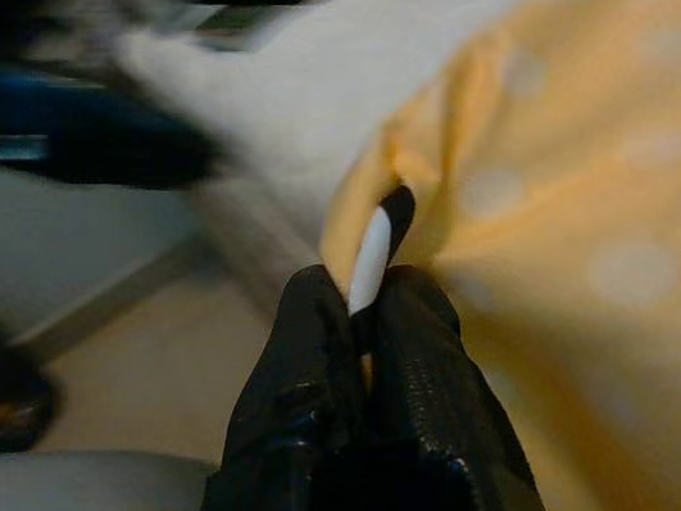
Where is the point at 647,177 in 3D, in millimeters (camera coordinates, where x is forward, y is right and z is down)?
(93, 53, -13)

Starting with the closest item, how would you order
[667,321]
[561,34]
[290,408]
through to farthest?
[290,408], [667,321], [561,34]

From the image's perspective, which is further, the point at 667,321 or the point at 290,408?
the point at 667,321

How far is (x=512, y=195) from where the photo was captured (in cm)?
9.6

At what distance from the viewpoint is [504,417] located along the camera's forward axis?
2.53 inches

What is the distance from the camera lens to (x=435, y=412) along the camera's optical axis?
6.1cm

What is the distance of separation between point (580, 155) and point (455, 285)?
34 millimetres

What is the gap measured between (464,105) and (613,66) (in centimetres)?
3.1

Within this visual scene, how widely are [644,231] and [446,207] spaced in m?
0.03

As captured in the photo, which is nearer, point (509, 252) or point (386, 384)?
point (386, 384)

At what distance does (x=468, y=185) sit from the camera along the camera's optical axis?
0.314ft

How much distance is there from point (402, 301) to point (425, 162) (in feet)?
0.08

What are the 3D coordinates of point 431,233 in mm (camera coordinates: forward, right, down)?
(92, 16, -4)

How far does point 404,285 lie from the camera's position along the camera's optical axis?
80mm

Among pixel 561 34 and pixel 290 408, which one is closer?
pixel 290 408

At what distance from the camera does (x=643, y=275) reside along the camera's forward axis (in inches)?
3.37

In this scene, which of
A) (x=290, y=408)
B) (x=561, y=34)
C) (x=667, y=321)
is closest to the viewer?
(x=290, y=408)

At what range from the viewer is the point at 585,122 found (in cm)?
10.0

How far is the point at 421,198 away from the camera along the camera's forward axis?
0.288ft

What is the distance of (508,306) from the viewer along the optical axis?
9.0 centimetres

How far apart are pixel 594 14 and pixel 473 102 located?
32 mm

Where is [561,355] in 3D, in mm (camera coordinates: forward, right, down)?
(86, 35, 16)

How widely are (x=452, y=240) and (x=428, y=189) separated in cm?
1.1
